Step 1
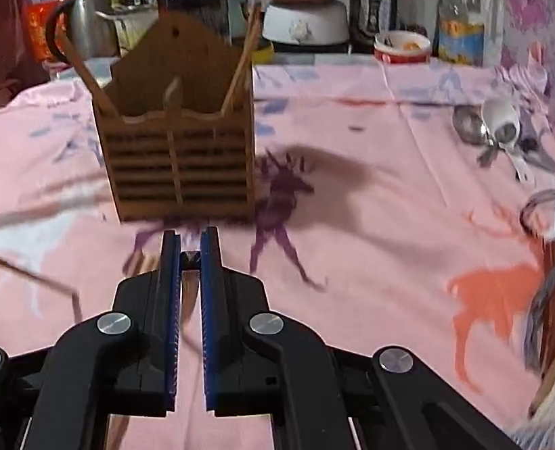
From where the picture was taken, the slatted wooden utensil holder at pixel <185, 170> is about 382mm away.
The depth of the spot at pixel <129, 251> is 373mm.
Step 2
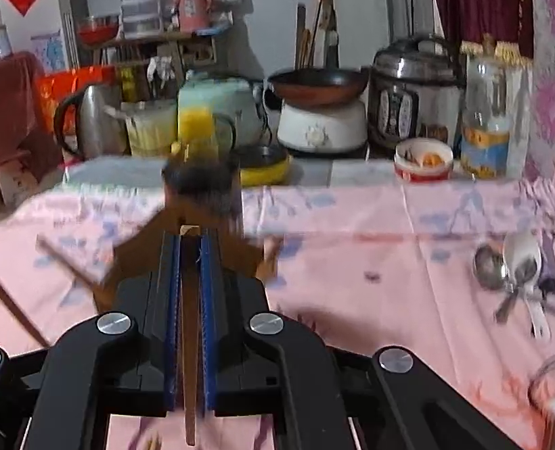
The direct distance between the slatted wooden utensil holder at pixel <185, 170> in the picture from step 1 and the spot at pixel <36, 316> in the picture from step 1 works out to 192mm.
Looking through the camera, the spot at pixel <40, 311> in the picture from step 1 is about 306mm away.
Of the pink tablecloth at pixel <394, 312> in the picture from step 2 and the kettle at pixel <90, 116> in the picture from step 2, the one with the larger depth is the kettle.
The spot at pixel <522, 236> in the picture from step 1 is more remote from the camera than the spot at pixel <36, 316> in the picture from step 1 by 65mm.
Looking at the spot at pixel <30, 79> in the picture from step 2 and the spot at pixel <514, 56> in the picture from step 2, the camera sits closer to the spot at pixel <514, 56> in the picture from step 2.
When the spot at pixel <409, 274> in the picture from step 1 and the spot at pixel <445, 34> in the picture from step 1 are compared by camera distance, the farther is the spot at pixel <445, 34> in the picture from step 1.
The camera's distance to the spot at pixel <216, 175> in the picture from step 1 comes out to 384mm.
